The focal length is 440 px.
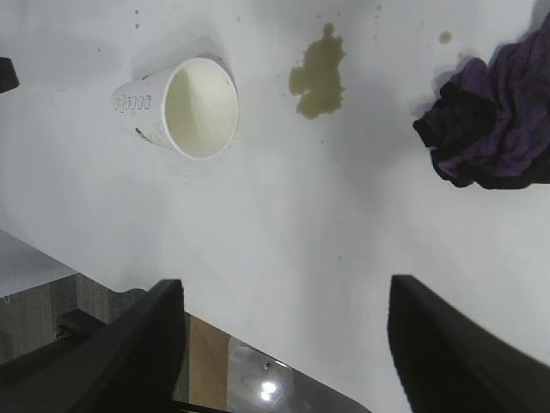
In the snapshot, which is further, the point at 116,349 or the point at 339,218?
the point at 339,218

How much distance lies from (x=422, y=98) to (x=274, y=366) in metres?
0.281

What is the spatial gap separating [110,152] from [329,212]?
294 millimetres

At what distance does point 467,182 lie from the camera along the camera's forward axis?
29.1cm

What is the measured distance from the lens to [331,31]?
0.352 metres

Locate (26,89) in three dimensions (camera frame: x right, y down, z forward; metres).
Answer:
(-0.345, -0.147, 0.612)

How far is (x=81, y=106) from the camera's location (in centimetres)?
54.9

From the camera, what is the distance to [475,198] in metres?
0.310

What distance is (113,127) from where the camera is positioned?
51.9cm

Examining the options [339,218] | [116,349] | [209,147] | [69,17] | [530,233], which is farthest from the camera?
[69,17]

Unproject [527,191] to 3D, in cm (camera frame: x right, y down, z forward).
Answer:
(16.3, -0.3, 29.1)

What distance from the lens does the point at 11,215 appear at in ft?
2.208

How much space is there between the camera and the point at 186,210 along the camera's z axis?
0.467 m

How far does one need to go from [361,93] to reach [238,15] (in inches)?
5.62

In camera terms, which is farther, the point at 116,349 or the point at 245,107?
the point at 245,107

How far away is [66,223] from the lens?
23.35 inches

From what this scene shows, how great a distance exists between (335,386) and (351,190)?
0.175 meters

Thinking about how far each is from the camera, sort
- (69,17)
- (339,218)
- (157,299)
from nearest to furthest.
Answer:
(157,299) < (339,218) < (69,17)

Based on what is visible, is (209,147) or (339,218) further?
(209,147)

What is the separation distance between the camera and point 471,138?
0.270m

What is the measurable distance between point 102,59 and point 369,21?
1.082ft

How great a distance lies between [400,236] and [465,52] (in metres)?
0.139

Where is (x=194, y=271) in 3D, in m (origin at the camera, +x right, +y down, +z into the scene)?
(-0.088, 0.080, 0.470)
